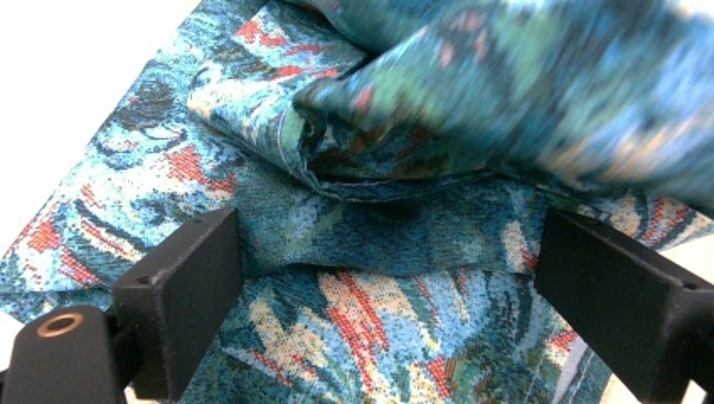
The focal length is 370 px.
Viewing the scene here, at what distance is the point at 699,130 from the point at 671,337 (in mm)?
39

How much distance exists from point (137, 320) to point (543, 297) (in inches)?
3.73

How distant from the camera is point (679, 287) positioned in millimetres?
60

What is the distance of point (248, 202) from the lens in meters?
0.095

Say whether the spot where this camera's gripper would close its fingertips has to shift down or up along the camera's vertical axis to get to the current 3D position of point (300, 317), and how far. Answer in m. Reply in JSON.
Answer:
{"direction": "down", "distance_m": 0.024}

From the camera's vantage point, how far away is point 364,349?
9.4 centimetres

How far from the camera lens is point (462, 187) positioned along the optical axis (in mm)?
92

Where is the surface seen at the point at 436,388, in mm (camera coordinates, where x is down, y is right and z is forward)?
(47, 21, 92)

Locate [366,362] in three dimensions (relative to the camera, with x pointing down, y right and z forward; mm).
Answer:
(42, 3, 93)

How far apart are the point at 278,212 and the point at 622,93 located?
0.258 feet

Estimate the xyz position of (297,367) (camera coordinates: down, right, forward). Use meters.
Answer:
(0.046, -0.016, 0.100)

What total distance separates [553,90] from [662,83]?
0.74 inches

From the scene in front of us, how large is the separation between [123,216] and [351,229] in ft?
0.192

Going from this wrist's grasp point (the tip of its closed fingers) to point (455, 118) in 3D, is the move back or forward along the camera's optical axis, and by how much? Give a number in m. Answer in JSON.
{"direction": "back", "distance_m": 0.036}

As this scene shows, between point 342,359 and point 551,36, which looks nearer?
point 551,36

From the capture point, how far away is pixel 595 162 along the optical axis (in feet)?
0.247

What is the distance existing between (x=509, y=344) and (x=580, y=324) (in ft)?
0.068

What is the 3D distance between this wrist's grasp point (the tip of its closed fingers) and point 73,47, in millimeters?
154

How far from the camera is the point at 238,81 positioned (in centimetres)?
9.8

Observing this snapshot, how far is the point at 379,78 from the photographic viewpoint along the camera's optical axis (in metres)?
0.066

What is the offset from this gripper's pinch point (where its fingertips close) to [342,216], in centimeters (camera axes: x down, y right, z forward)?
(-0.3, -1.4, -1.9)

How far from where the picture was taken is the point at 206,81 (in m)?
0.101

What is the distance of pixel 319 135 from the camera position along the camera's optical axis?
0.079 meters

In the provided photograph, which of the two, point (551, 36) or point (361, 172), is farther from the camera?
point (361, 172)

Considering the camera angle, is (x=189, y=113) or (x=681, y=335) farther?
(x=189, y=113)
